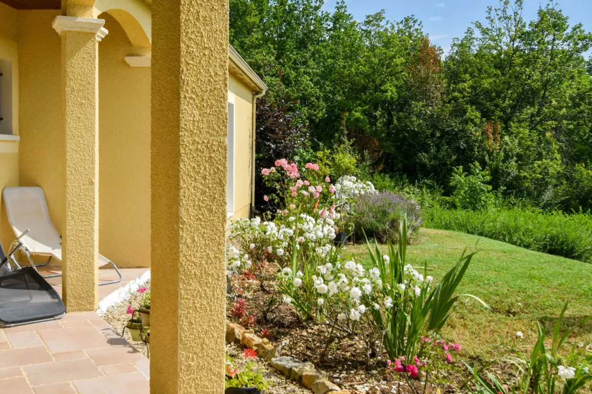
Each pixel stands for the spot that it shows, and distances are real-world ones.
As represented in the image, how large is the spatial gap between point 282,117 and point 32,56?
978 cm

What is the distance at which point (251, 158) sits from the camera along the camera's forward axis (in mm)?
13883

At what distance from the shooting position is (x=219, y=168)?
2.80m

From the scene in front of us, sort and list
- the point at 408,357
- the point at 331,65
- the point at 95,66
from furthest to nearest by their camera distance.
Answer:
the point at 331,65
the point at 95,66
the point at 408,357

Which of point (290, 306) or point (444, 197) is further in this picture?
point (444, 197)

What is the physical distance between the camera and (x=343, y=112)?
23.8 metres

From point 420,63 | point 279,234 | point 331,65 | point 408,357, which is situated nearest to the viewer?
point 408,357

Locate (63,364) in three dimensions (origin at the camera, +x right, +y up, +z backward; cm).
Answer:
(-155, -112, -383)

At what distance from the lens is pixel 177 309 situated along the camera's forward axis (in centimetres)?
274

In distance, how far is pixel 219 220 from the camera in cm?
281

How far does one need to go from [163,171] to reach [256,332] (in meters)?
2.33

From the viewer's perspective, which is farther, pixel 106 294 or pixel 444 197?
pixel 444 197

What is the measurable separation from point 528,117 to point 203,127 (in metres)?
21.4

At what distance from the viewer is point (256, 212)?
14690 millimetres

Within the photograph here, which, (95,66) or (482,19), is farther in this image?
(482,19)

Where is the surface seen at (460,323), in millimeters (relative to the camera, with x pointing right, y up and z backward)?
(1472, -1138, -5345)

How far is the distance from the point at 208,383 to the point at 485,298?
4227mm

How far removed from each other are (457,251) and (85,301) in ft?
19.8

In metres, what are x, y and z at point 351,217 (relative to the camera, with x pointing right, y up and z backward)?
(0.94, -0.35, -9.97)

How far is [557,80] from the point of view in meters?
22.4

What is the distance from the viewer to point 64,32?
15.5 feet

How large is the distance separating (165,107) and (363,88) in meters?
22.4

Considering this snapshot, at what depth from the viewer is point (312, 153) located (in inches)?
707
